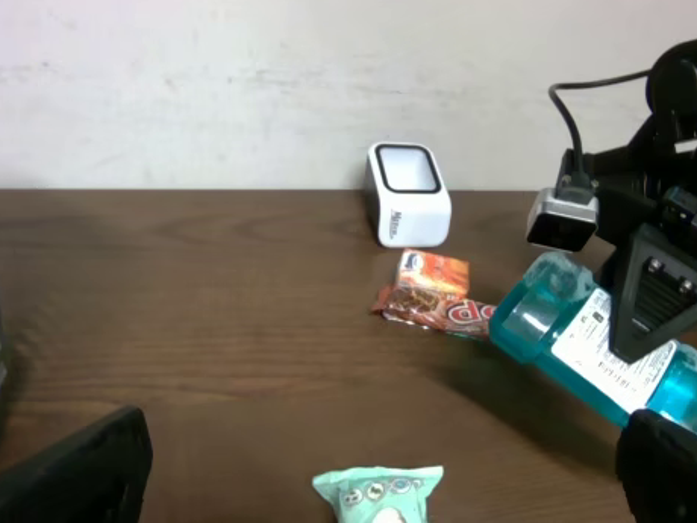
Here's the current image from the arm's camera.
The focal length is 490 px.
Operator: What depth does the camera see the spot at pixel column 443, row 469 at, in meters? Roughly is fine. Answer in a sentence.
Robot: The spot at pixel column 443, row 469 lies at roughly 0.35 m from the camera.
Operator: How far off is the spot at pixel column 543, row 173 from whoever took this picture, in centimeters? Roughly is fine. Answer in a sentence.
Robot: Measured from the camera, the spot at pixel column 543, row 173 is 75 cm away.
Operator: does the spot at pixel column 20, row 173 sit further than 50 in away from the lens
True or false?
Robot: False
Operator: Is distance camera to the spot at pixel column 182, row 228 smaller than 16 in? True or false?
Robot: False
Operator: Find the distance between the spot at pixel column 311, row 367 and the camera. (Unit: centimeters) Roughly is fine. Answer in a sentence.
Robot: The distance between the lens and the spot at pixel column 311, row 367 is 42 cm.
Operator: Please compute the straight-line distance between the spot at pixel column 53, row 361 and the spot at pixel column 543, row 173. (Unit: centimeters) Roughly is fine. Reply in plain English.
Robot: Straight-line distance, the spot at pixel column 53, row 361 to the spot at pixel column 543, row 173: 67 cm.
